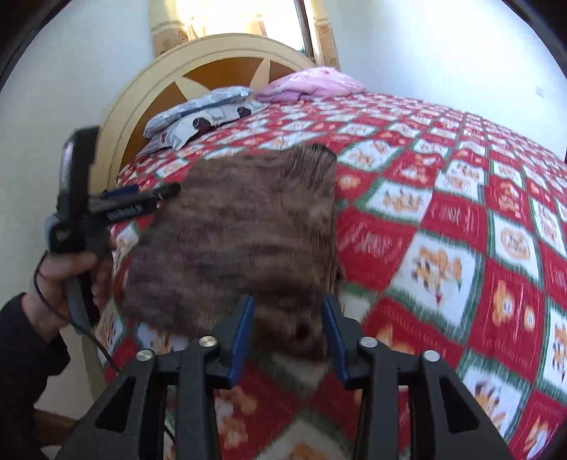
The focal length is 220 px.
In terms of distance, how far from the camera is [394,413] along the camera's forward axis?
4.1 cm

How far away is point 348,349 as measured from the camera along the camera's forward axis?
0.074 m

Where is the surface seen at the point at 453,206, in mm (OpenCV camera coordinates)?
(206, -45, 208)

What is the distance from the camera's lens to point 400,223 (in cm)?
20.6

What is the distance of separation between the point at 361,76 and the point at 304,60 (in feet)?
2.856

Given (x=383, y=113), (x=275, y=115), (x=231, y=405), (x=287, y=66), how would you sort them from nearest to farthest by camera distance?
(x=231, y=405) < (x=383, y=113) < (x=275, y=115) < (x=287, y=66)

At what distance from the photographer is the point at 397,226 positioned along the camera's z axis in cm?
20.3

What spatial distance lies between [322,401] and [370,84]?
2473 mm

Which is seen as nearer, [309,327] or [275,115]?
[309,327]

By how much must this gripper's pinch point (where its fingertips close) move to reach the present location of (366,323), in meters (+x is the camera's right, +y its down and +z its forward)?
(0.056, 0.021, 0.010)

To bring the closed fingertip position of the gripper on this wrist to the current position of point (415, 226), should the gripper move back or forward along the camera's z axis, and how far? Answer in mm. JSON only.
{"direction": "forward", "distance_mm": 68}

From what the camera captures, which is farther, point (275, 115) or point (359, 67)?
point (359, 67)

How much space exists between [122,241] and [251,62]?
1312mm

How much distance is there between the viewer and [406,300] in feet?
0.469

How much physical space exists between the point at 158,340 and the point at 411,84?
240.6 centimetres

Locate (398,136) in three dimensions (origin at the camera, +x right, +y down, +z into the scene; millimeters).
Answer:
(261, -248, 413)

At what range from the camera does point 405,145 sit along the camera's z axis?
0.369 meters

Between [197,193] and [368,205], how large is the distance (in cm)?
19.3

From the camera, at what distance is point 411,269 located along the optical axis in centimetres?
16.2

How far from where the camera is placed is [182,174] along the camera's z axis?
0.417 m

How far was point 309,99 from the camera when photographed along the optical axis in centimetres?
95.6

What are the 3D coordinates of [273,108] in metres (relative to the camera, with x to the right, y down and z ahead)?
(-0.061, -0.629, 0.880)

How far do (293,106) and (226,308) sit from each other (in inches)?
38.47

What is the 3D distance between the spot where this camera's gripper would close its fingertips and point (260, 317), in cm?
2.5

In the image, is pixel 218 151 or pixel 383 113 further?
pixel 383 113

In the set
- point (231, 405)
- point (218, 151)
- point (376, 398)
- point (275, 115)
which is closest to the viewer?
point (376, 398)

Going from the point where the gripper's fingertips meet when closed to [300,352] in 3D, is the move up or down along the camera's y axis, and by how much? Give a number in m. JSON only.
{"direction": "down", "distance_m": 0.037}
